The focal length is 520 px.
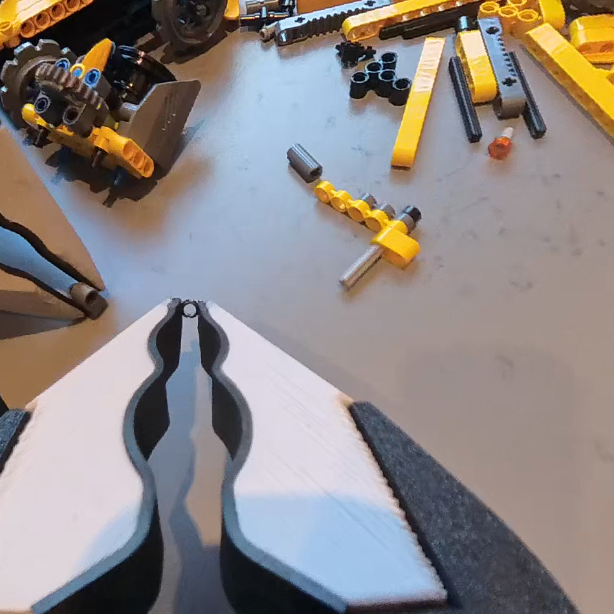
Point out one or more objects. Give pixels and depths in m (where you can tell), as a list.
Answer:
- small black pin [189, 309]
- short yellow connector assembly [371, 219]: 0.206 m
- partly built yellow vehicle [85, 0]: 0.239 m
- spare grey sleeve [303, 164]: 0.220 m
- small grey sleeve [87, 296]: 0.184 m

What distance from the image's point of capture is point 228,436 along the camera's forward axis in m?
0.107

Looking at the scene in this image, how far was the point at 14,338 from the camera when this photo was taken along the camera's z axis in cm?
18.5

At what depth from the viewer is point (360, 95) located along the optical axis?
0.246 m

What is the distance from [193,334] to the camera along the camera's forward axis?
18.6 centimetres

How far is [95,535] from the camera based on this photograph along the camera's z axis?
0.210 ft

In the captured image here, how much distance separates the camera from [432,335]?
187mm

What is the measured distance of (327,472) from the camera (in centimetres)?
8.3

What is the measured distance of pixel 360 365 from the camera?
18.1 cm

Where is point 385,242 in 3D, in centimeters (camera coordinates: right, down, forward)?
(2.4, -2.1, 19.8)
